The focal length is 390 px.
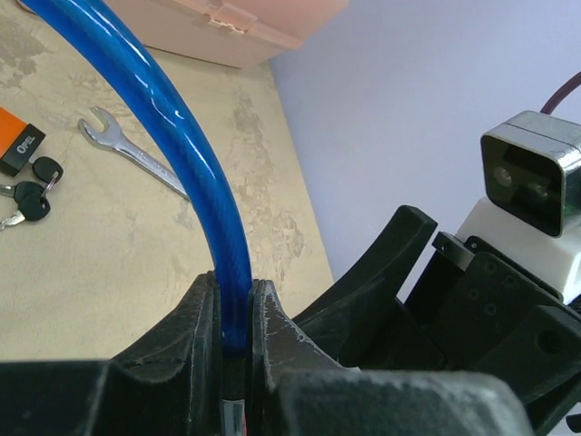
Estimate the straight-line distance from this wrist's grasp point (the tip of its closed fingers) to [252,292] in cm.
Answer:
3.0

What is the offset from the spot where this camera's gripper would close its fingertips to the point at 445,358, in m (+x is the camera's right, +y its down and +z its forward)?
(0.091, 0.040, 0.039)

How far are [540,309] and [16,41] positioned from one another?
445 mm

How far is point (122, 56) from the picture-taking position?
85 mm

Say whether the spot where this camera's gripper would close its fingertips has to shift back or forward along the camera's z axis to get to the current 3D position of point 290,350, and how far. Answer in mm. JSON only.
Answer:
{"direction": "back", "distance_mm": 68}

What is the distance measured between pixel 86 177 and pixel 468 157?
0.595 meters

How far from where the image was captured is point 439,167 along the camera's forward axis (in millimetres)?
706

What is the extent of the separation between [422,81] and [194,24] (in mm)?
430

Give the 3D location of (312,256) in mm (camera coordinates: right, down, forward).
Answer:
(39, 71, 721)

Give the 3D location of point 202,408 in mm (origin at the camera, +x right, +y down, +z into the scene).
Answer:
(-14, 31, 63)

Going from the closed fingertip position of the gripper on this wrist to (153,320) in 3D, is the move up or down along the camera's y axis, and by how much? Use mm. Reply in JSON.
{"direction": "down", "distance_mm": 79}

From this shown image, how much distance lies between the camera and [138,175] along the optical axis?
0.423 meters

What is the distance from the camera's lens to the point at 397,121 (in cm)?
73.6

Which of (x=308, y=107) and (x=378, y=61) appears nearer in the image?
(x=378, y=61)

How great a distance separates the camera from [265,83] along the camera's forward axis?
75.8 cm

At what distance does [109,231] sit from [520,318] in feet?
1.128

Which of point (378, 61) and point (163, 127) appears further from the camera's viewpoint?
point (378, 61)

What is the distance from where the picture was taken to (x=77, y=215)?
13.67 inches

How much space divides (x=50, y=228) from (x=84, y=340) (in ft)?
0.333

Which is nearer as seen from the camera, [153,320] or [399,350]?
[399,350]

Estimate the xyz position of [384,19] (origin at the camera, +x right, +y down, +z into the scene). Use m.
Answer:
(0.173, -0.368, 0.738)

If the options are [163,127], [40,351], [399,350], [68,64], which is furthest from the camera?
[68,64]

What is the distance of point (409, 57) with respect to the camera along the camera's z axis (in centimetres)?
72.0

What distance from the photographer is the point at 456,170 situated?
0.693 metres

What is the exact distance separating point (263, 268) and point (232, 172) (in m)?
0.150

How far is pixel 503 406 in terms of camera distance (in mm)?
33

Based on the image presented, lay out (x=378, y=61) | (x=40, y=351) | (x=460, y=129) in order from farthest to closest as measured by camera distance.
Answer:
1. (x=378, y=61)
2. (x=460, y=129)
3. (x=40, y=351)
